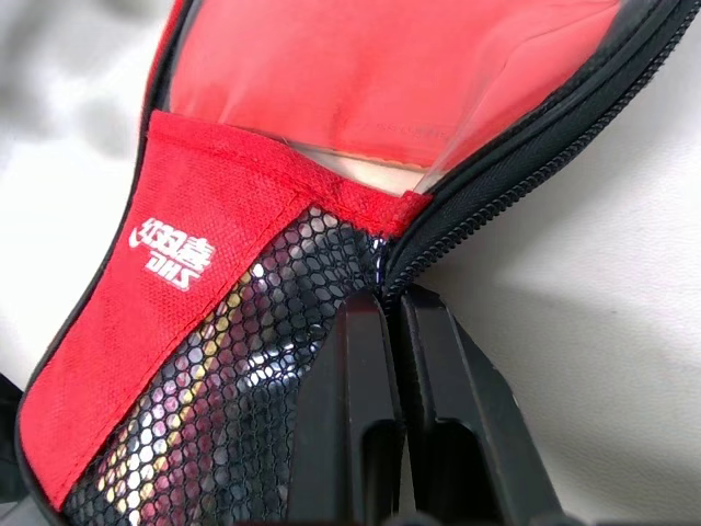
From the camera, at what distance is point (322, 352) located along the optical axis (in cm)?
7.1

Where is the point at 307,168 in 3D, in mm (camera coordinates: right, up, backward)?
(-10, 24, -110)

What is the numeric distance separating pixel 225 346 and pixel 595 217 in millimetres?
93

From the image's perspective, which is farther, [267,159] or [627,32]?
[267,159]

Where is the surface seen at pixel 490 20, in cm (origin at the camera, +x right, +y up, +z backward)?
(3.4, 5.7, -10.1)

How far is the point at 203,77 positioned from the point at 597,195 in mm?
125

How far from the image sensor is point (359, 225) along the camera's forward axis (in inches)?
3.96

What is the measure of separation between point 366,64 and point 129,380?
0.111 meters

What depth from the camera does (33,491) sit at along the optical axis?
129mm

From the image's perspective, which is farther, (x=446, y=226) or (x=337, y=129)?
(x=337, y=129)

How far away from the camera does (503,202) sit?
0.268 feet

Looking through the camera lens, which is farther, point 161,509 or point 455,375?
point 161,509

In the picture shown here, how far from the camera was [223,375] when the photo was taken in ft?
0.354

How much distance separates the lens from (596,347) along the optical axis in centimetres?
9.2

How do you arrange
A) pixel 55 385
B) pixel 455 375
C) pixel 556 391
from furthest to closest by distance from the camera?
1. pixel 55 385
2. pixel 556 391
3. pixel 455 375

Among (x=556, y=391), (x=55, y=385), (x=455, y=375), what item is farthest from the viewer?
(x=55, y=385)

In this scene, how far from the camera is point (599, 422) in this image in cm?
8.9

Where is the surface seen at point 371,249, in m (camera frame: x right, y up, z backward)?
(0.006, 0.003, -0.097)

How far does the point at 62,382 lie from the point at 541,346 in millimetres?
140

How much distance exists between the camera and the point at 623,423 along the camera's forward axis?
8.7 centimetres

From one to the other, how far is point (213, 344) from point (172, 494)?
0.038 metres

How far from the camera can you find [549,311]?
3.81 inches

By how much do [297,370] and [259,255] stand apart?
3.1cm
